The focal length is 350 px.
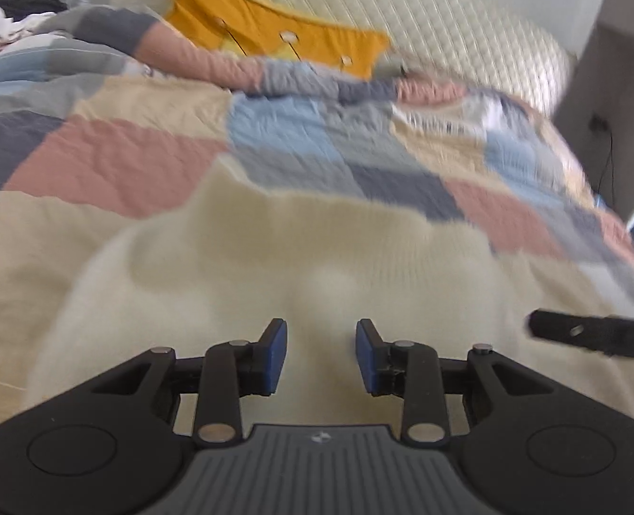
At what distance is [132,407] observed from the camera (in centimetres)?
6.3

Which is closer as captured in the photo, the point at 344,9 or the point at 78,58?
the point at 78,58

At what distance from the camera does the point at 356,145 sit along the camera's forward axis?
22.66 inches

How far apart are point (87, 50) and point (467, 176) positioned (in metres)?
0.763

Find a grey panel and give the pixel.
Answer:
(632, 66)

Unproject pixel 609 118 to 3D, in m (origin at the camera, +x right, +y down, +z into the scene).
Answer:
(1.536, -0.716, 1.287)

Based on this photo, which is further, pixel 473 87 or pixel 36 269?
pixel 473 87

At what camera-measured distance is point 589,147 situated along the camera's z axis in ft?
4.700

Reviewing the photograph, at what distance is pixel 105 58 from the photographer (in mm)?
479

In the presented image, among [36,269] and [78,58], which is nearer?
[36,269]

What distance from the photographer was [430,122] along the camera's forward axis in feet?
2.398

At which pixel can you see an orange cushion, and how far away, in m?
[271, 37], 0.799 m

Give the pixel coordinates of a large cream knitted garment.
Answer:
(276,251)

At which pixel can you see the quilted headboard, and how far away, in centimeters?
(442, 9), 94.3 centimeters

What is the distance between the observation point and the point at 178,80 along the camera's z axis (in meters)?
0.553

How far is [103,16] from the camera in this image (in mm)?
470

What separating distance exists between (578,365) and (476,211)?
0.303 meters

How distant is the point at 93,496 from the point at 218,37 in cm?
93.9

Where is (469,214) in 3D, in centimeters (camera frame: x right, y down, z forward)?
(23.5, -6.6, 51.4)

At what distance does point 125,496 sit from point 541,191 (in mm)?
926

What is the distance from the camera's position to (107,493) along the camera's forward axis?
4.0 cm
